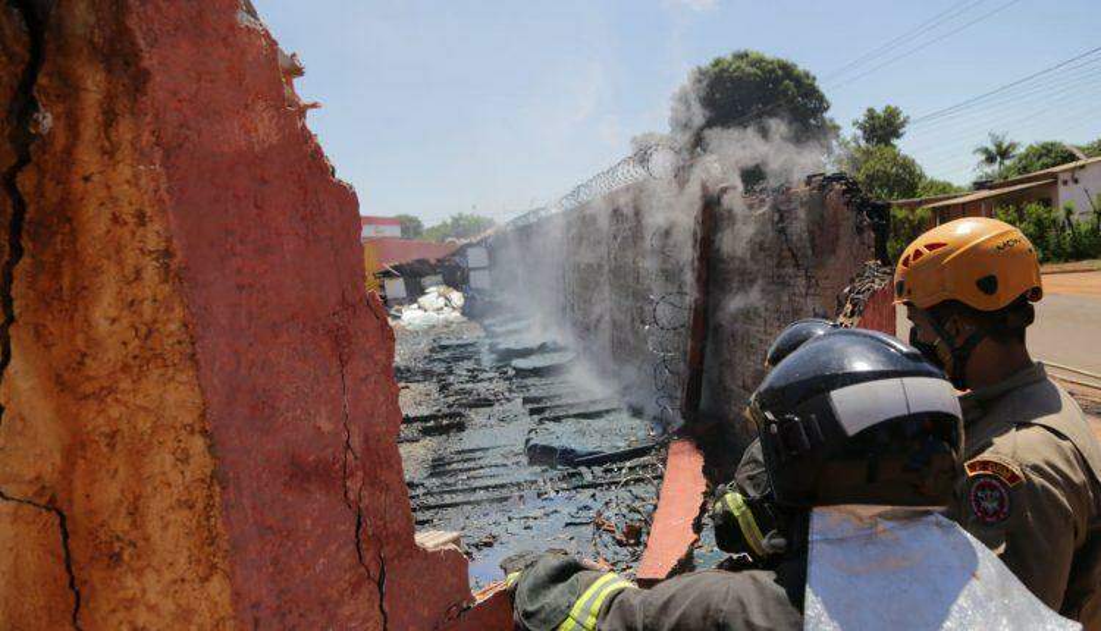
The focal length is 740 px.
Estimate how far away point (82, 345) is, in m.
1.018
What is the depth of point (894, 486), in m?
1.028
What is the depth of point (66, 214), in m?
1.006
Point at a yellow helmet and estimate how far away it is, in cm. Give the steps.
Pixel: (968, 266)
Edges: (894, 272), (1038, 260)
Size in pixels = sqrt((1038 - 894)^2 + (272 - 260)^2) = 144 px
Real size ≈ 26.1 cm
Depth = focal length * real size / size in pixels = 740 * 26.1 / 144 = 134.1 cm
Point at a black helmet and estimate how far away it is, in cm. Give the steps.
Pixel: (858, 424)
Edges: (750, 404), (960, 443)
Size in pixels = sqrt((960 - 750)^2 + (443 - 404)^2) = 214 px
Real size ≈ 30.0 cm
Depth = focal length * real size / size in pixels = 740 * 30.0 / 214 = 103.7 cm
